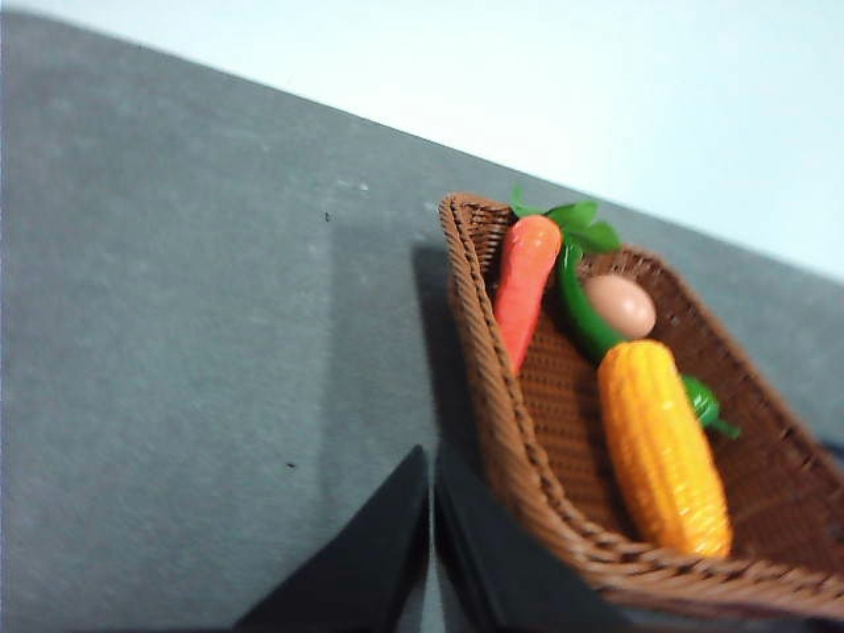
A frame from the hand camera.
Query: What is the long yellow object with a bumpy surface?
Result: An ear of corn
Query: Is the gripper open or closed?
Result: The gripper looks closed, with its two dark fingers together.
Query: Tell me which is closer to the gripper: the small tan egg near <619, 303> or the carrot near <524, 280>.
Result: The carrot.
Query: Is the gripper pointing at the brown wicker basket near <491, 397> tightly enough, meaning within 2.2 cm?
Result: No.
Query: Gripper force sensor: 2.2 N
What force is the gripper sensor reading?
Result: The gripper force sensor reads 2.2 N.
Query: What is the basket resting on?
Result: The basket is resting on a grey surface.
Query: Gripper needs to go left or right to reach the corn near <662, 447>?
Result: Right.
